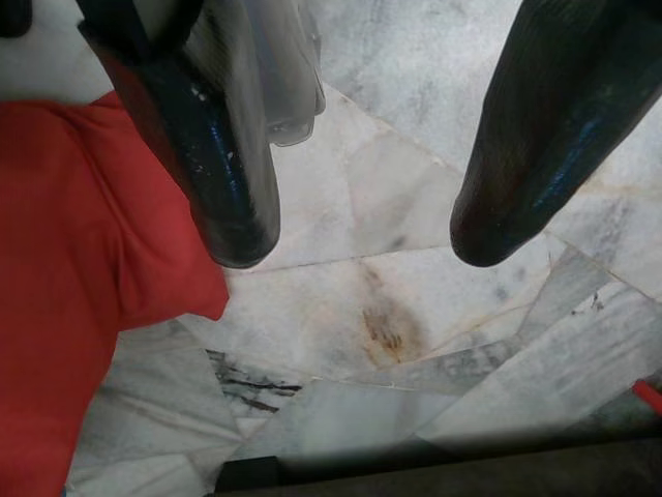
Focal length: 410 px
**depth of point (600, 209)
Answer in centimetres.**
66

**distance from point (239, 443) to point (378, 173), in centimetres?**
67

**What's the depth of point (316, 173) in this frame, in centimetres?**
60

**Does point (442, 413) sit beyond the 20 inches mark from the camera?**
yes

